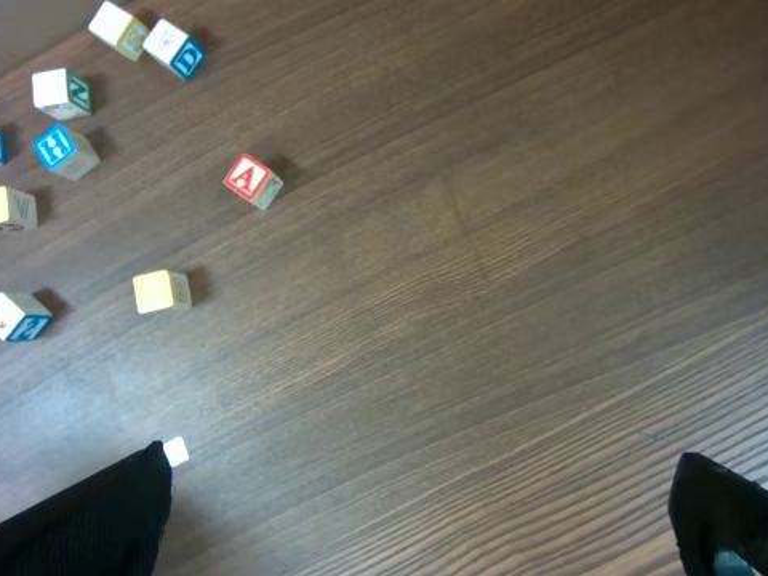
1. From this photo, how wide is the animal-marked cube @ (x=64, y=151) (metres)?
Approximately 0.039 m.
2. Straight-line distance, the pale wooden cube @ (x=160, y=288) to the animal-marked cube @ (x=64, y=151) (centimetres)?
Roughly 14.8 cm.
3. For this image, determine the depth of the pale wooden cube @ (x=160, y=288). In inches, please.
The camera is 16.2 in from the pale wooden cube @ (x=160, y=288).
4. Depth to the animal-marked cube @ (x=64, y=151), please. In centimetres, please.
Maybe 43.0 cm.
